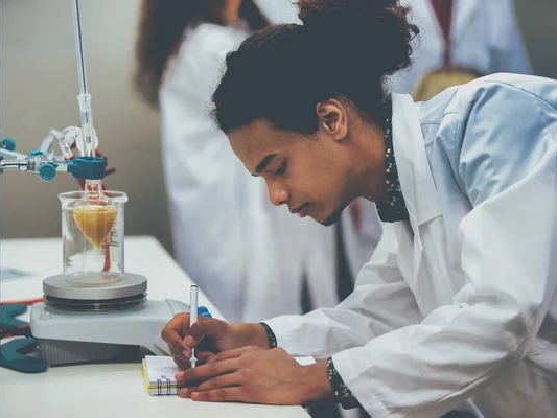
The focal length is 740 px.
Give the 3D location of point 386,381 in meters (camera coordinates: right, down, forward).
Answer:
(0.15, 0.25, 1.05)

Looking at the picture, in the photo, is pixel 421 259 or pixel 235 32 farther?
pixel 235 32

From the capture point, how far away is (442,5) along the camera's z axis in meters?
3.05

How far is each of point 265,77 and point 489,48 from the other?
6.95ft

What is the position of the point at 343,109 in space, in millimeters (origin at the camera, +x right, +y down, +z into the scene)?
(112, -173, 1276)

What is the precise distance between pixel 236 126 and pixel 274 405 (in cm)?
51

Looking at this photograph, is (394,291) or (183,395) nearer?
(183,395)

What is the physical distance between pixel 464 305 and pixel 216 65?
1989 mm

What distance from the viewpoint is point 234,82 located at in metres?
1.28

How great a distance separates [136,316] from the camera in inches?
47.0

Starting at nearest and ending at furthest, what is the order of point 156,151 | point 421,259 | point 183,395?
point 183,395 → point 421,259 → point 156,151

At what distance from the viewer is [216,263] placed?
114 inches

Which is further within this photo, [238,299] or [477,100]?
[238,299]

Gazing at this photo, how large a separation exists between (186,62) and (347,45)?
168cm

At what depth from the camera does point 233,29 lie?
288 centimetres

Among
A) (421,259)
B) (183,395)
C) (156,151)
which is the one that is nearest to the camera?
(183,395)

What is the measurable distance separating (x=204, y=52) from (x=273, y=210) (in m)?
0.67

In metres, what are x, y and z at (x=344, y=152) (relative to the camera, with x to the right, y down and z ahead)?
(0.12, -0.10, 1.30)

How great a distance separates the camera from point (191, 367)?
1123 millimetres

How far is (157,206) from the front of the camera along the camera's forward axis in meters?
2.90

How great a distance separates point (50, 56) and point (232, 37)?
0.69 metres

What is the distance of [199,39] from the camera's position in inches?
113

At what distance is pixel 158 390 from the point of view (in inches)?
40.4
